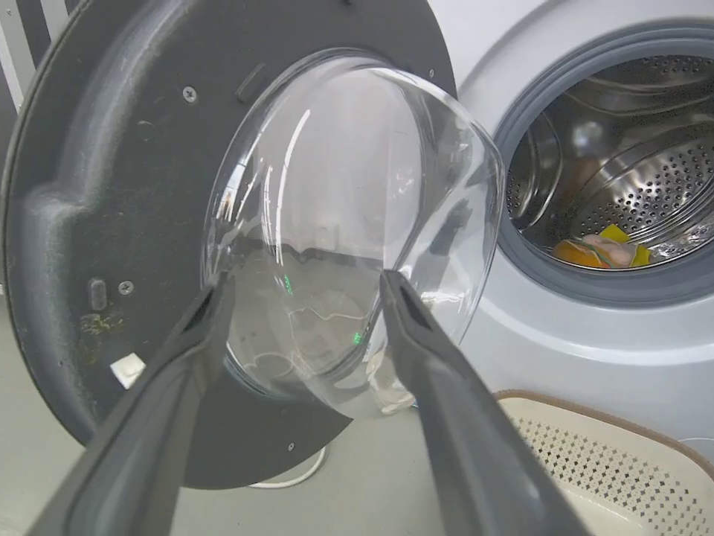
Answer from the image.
| the door at [135, 187] depth value | 0.172 meters |
| the surface at [580, 40] depth (from camera) | 0.402 meters |
| depth at the surface at [356, 40] | 0.264 meters |
| measured depth of the surface at [695, 22] | 0.351 meters |
| range to the surface at [210, 498] | 0.582 meters |
| the surface at [277, 70] z-depth | 0.217 meters |
| the surface at [712, 344] depth | 0.503 meters |
